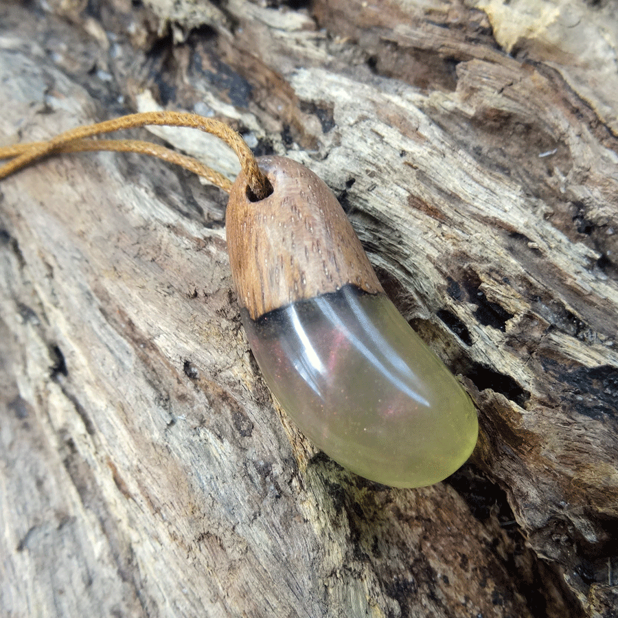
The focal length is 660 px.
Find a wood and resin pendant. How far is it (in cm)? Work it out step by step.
Pixel: (338, 338)
Edge pixels: (239, 176), (429, 483)
Apparent size = sqrt((429 - 239)**2 + (483 - 176)**2) = 361 px
Real size ~ 4.5 cm
Depth = focal length * real size / apparent size = 660 * 4.5 / 361 = 8.2 cm
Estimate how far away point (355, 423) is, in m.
0.080
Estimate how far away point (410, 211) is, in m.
0.095
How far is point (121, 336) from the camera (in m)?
0.097
